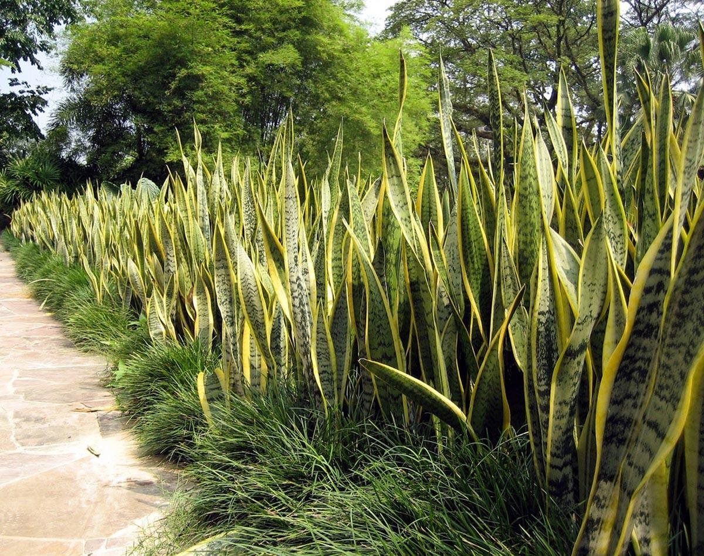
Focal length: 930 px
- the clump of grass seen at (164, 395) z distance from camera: 2.60 m
